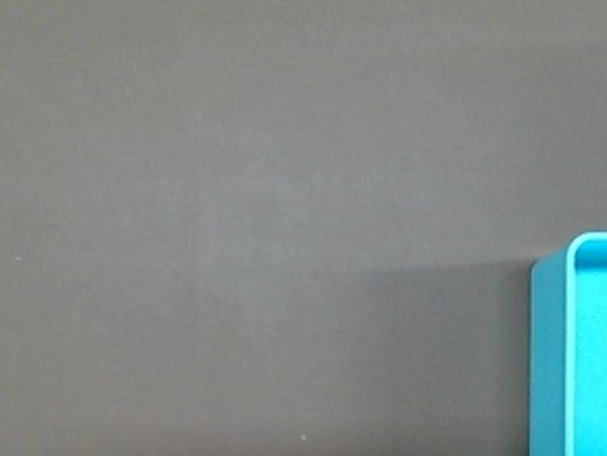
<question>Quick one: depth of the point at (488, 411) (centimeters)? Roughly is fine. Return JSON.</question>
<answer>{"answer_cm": 57}</answer>
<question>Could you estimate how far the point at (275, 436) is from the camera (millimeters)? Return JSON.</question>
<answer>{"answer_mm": 561}</answer>
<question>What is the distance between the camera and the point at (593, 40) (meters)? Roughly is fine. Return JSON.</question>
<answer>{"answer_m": 0.59}</answer>
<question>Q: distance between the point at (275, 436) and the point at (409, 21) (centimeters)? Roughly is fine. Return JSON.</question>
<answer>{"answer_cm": 31}</answer>
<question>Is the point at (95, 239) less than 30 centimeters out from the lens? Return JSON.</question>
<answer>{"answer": false}</answer>
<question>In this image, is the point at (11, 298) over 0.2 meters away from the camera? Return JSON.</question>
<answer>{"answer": true}</answer>
